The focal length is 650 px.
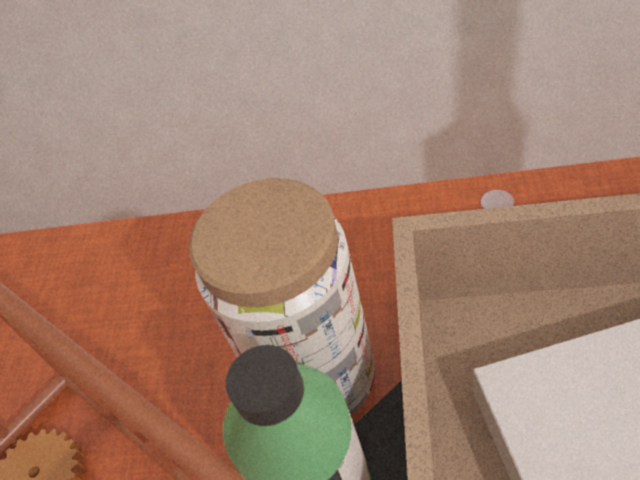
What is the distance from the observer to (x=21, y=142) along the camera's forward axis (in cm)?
81.0

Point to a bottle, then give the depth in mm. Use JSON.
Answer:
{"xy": [288, 421], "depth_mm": 265}

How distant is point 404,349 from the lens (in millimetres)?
326

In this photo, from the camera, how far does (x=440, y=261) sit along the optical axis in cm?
39.5

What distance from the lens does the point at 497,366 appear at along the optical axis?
358 mm

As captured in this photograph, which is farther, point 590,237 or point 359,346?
point 590,237

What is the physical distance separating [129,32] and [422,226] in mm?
460

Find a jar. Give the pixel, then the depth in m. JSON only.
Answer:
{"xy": [284, 280], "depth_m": 0.280}

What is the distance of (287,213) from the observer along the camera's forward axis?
0.303 m

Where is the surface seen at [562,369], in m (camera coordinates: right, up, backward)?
(0.131, -0.070, -0.350)

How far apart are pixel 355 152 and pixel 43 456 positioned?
532 millimetres

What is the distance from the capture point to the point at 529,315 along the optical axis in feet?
1.335

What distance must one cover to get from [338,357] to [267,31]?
1.492 ft

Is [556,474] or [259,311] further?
[556,474]

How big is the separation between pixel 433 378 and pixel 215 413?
0.137 m

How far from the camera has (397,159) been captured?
2.716ft

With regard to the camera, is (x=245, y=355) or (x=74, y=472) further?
(x=74, y=472)

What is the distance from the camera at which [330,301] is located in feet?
0.991

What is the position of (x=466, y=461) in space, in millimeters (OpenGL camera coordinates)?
(81, -122, -357)
